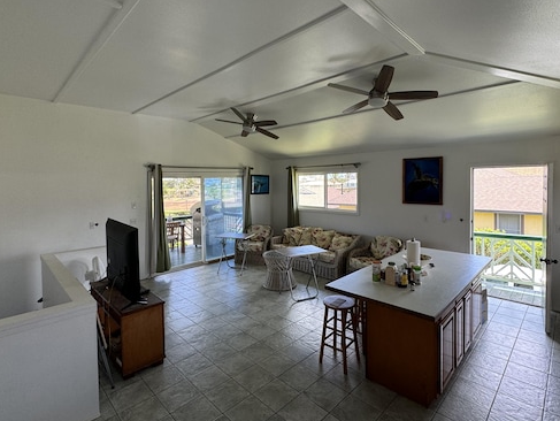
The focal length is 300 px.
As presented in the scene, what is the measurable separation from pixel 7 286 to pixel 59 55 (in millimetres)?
3266

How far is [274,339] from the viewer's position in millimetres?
3492

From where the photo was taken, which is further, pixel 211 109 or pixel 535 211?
pixel 535 211

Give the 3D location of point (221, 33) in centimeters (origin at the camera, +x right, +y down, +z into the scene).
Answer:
(-46, -140, 224)

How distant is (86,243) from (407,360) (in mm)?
4696

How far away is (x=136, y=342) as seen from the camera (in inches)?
113

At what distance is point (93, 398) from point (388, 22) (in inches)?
135

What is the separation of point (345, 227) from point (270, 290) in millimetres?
2277

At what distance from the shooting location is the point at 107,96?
399cm

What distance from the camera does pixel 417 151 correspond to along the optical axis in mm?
5138

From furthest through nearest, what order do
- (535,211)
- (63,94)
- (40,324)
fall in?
1. (535,211)
2. (63,94)
3. (40,324)

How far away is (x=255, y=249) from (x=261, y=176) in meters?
1.98

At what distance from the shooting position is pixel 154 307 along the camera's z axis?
297 centimetres

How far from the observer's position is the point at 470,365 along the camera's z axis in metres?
3.01

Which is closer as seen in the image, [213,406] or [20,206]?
[213,406]

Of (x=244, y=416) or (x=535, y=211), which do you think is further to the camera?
(x=535, y=211)

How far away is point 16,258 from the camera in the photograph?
4128 mm

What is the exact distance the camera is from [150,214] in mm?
5449

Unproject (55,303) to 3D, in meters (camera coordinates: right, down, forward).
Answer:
(-2.27, 0.92, 3.09)

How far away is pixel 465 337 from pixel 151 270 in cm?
496

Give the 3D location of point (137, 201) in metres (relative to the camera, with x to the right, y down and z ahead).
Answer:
(-2.54, -0.18, 5.29)

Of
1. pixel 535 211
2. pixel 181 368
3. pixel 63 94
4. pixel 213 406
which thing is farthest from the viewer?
pixel 535 211

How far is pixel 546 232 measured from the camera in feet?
11.9
